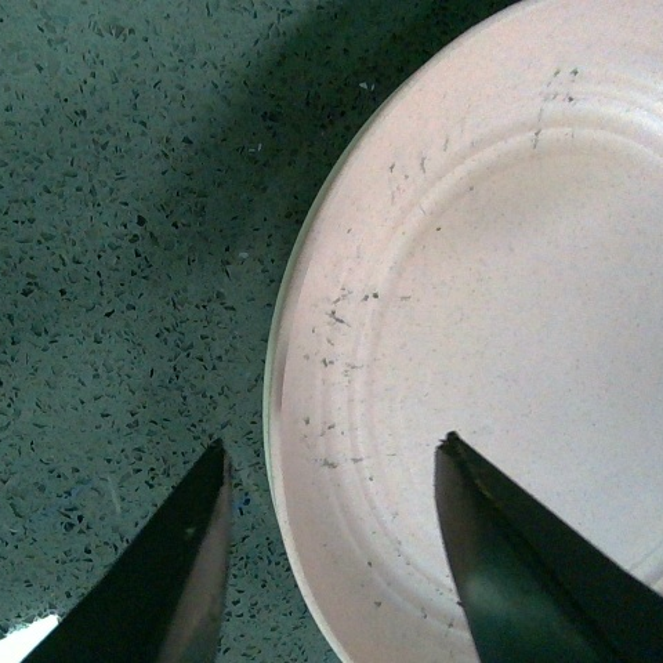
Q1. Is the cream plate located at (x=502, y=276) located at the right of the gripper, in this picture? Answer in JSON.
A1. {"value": true}

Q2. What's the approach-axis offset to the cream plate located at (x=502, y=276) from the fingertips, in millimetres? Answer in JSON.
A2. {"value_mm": 84}

